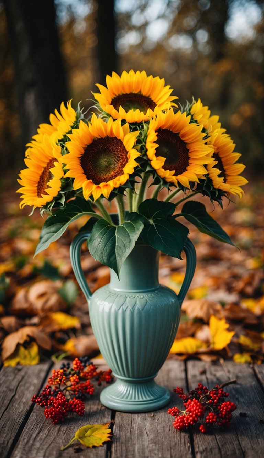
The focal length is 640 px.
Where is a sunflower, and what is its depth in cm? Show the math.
Location: (101, 156)
Endpoints: (83, 195), (118, 119)
Span in the image = sqrt((118 - 83)**2 + (195 - 119)**2) = 84 px
True span ~ 13.2 cm
Distance = focal length * true span / span in the image = 640 * 13.2 / 84 = 100.6 cm
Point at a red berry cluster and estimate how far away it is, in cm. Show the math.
Location: (69, 389)
Endpoints: (44, 411), (96, 367)
Span in the image = sqrt((96 - 44)**2 + (411 - 367)**2) = 68 px
True span ~ 12.4 cm
Distance = focal length * true span / span in the image = 640 * 12.4 / 68 = 116.7 cm
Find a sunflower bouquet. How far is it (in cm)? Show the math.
Location: (131, 169)
Endpoints: (19, 181), (239, 156)
Span in the image = sqrt((239 - 19)**2 + (181 - 156)**2) = 221 px
True span ~ 36.0 cm
Distance = focal length * true span / span in the image = 640 * 36.0 / 221 = 104.3 cm
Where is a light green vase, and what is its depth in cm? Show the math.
Location: (135, 325)
Endpoints: (136, 243), (136, 412)
Span in the image = 412 - 243 = 169 px
True span ~ 29.4 cm
Distance = focal length * true span / span in the image = 640 * 29.4 / 169 = 111.3 cm
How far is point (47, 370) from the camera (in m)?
1.28
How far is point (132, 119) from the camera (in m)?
1.02
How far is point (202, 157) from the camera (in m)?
1.01
